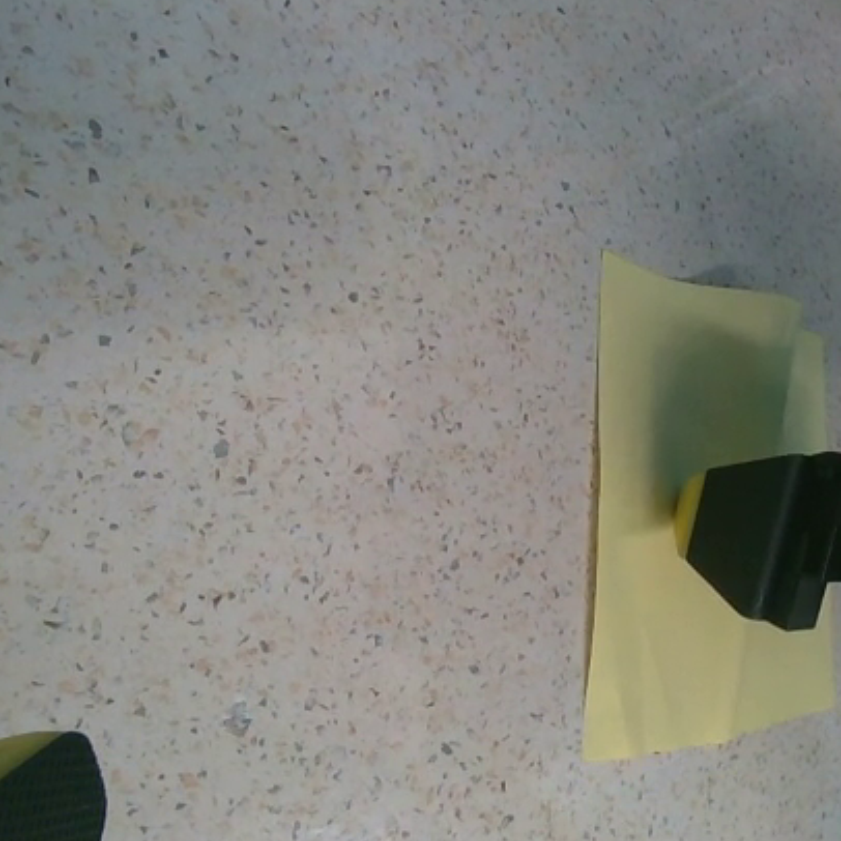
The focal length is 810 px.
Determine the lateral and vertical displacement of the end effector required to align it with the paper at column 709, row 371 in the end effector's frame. right 0.100 m and down 0.049 m
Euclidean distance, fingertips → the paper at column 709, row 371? 0.301 m
